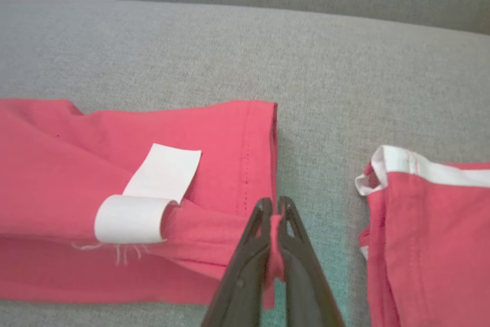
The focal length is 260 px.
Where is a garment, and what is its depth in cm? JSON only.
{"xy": [482, 238], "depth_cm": 11.1}
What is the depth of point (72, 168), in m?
0.127
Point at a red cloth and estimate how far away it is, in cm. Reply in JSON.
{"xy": [36, 158], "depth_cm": 12.9}
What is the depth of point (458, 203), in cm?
11.7
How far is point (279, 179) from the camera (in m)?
0.153
